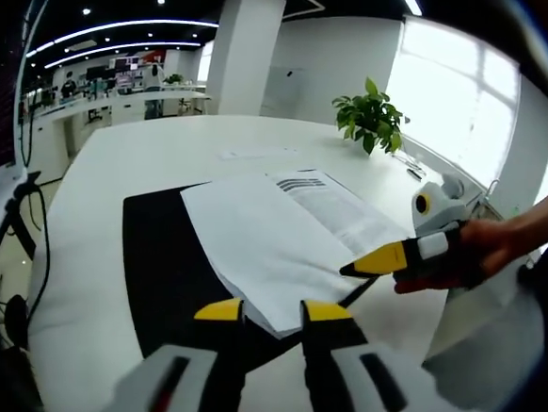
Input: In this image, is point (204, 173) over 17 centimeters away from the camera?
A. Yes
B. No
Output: A
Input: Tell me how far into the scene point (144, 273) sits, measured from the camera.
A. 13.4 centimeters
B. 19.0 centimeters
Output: B
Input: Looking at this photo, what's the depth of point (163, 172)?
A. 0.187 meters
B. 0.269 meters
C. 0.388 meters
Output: C
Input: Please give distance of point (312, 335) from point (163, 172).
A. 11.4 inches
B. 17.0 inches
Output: B
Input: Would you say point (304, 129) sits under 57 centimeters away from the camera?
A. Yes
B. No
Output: B
